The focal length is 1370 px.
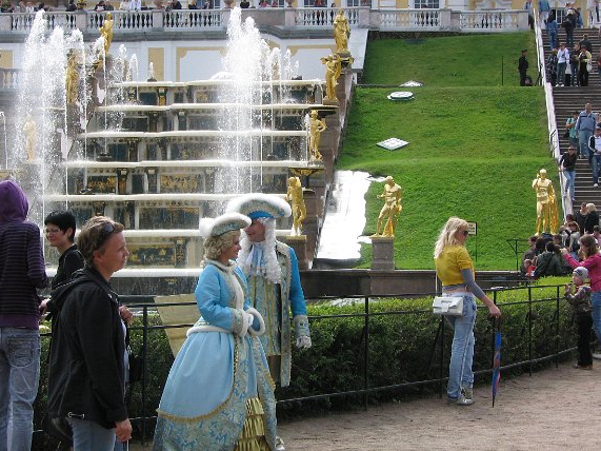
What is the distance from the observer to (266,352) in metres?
11.4

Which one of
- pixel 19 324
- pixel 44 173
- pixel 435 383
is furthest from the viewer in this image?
pixel 44 173

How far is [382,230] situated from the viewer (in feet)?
86.9

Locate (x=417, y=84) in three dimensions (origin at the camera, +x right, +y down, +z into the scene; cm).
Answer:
(380, -457, 4462)

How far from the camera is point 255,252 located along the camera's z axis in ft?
36.7

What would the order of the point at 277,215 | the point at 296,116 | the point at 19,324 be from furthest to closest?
1. the point at 296,116
2. the point at 277,215
3. the point at 19,324

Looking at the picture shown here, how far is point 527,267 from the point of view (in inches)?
885

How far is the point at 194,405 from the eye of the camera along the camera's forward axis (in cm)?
1025

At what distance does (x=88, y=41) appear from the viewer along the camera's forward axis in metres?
50.4

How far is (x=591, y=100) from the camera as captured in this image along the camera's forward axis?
40036mm

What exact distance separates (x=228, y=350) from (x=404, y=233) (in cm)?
2017

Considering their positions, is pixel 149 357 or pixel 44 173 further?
pixel 44 173

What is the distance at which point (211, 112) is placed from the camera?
34.4 metres

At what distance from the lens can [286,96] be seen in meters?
37.7

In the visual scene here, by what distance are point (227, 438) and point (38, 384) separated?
4.83 feet

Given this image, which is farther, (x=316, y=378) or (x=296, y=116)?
(x=296, y=116)

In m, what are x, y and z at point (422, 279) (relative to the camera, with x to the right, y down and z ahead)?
(2.20, 0.98, 24.73)

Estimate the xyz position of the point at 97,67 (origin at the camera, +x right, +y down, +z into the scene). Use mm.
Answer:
(-5227, -4049, 35340)

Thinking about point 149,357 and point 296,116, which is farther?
point 296,116

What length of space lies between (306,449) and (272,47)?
3987 cm

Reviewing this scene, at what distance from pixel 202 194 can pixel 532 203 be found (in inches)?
323

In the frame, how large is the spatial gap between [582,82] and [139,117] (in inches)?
593

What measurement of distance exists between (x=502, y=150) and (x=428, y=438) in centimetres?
2496
